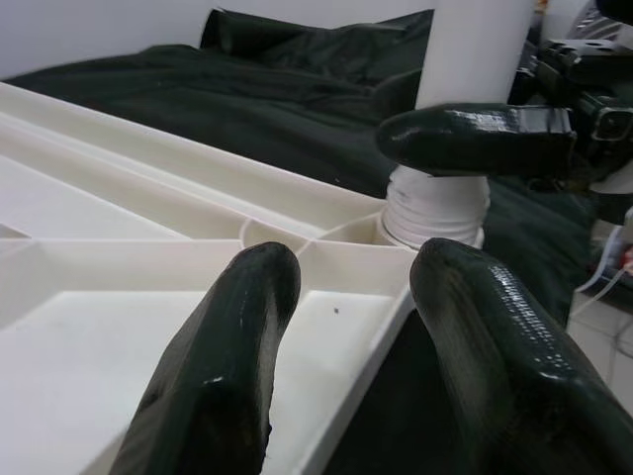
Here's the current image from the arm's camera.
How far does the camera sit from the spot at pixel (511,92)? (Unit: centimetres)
around 18 cm

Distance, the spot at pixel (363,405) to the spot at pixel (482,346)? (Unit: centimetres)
around 11 cm

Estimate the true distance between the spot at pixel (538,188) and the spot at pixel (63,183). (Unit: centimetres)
around 27 cm

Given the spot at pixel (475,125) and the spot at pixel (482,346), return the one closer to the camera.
the spot at pixel (482,346)

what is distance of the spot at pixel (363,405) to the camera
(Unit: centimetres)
around 16 cm

